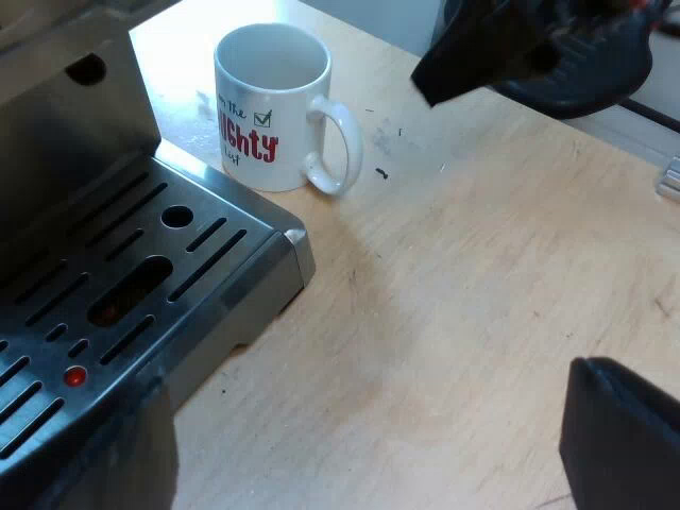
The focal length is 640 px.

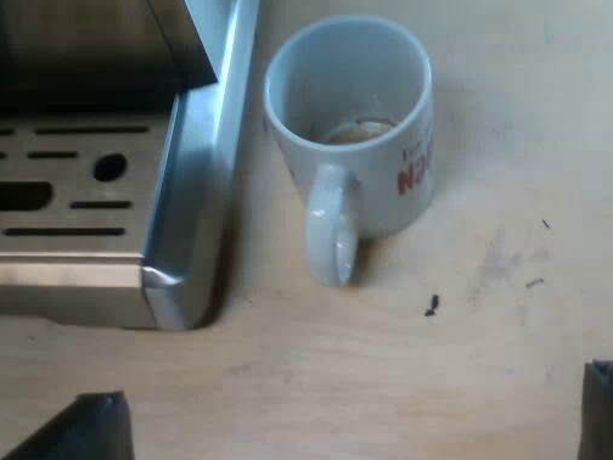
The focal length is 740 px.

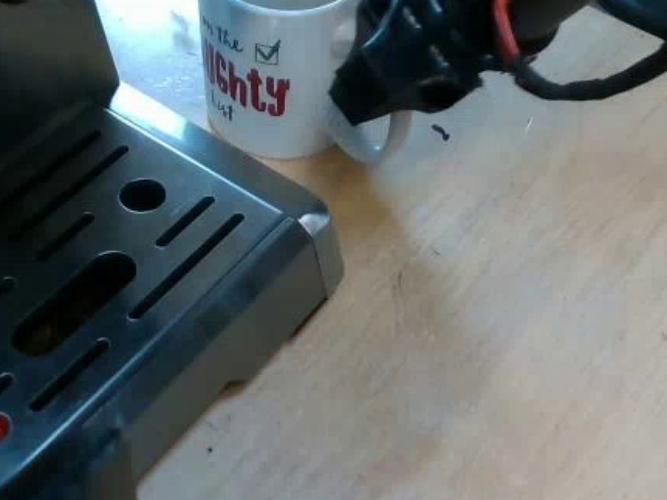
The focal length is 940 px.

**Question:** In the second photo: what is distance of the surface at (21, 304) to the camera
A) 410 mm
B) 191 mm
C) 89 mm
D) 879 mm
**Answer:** A

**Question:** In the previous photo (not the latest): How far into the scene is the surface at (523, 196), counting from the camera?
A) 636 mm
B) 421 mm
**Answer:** B

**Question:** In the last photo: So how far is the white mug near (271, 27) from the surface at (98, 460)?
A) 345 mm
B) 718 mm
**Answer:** A

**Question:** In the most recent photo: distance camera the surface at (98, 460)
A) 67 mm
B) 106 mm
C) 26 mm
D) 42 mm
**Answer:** B

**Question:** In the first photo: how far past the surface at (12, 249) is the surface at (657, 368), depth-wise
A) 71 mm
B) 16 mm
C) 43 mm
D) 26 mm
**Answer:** A

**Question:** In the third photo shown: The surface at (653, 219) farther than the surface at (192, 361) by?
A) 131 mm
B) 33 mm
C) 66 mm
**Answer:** A

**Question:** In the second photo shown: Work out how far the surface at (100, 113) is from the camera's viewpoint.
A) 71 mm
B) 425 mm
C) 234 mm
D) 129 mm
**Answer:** B

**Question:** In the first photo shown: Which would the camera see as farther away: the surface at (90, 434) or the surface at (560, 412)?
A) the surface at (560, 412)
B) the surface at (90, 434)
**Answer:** A

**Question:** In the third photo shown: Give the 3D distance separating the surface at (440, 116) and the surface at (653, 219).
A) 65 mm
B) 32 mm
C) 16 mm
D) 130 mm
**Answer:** D

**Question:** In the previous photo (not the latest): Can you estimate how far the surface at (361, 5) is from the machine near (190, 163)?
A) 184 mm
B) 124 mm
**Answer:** A

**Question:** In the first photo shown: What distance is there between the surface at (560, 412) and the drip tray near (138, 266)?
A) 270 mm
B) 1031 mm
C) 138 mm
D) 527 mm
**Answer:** A

